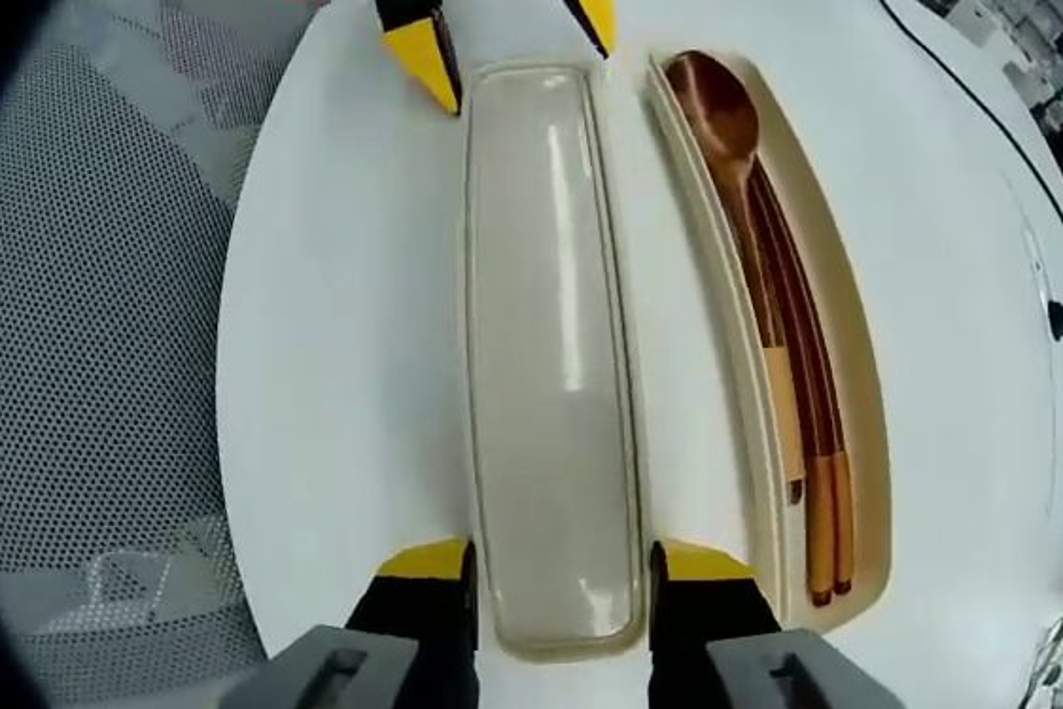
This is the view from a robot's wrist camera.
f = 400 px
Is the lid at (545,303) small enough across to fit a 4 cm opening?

No

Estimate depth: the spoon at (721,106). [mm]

126 mm

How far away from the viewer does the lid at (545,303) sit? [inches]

5.1 in

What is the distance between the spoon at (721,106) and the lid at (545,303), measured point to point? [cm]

11.0 cm

